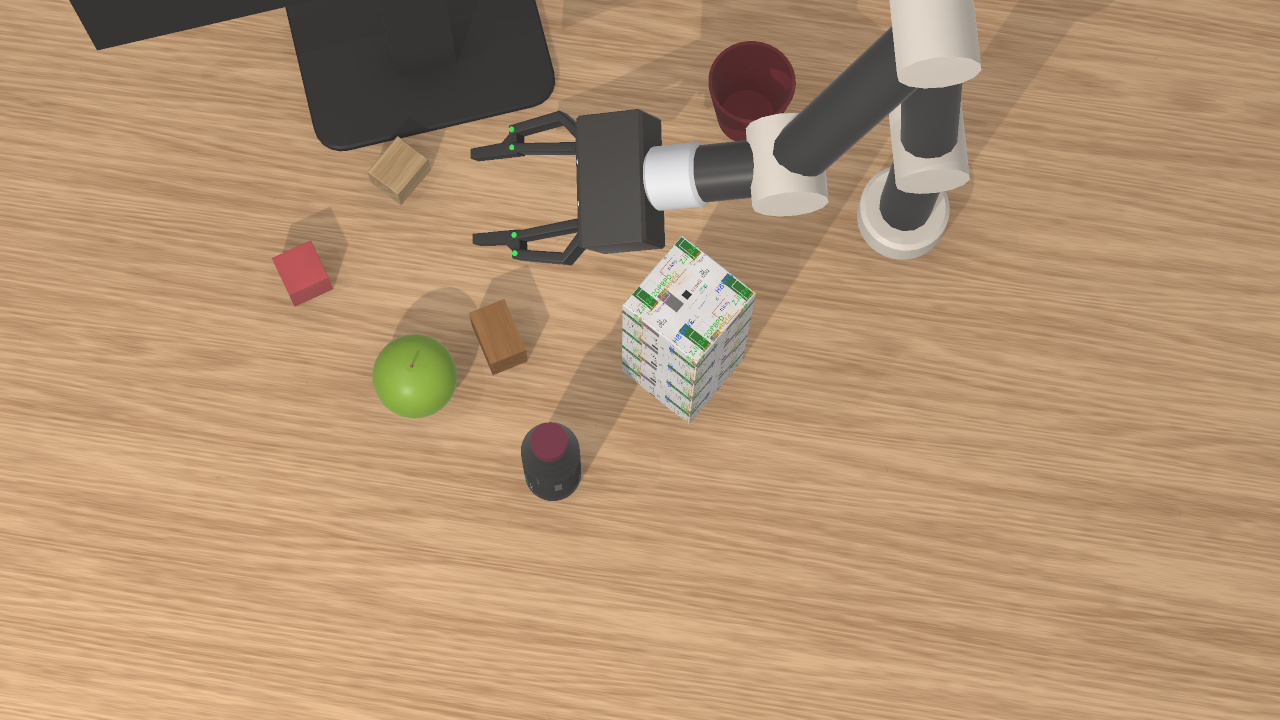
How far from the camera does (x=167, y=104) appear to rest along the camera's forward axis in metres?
2.113

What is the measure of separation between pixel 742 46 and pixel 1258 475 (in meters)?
0.578

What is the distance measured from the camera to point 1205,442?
2044mm

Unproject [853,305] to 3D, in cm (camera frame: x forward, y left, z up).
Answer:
(207.2, -18.7, 4.8)

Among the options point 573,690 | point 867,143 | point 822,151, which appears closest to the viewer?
point 822,151

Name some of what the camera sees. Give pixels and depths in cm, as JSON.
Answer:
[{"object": "block", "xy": [399, 170], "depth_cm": 206.6}]

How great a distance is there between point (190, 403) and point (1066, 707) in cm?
79.0

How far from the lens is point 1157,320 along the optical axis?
2071 mm

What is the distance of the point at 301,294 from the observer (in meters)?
2.044

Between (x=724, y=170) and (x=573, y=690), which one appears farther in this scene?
(x=573, y=690)

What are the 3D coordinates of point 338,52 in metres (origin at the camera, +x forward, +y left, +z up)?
(2.117, 0.270, 0.275)

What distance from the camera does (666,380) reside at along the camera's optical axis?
6.443 ft

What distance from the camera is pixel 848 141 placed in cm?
177.5

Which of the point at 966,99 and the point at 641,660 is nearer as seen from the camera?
the point at 641,660

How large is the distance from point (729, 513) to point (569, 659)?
185mm

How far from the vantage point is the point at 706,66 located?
2.128m

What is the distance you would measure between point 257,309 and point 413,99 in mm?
233

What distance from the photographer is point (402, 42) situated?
2.042 meters
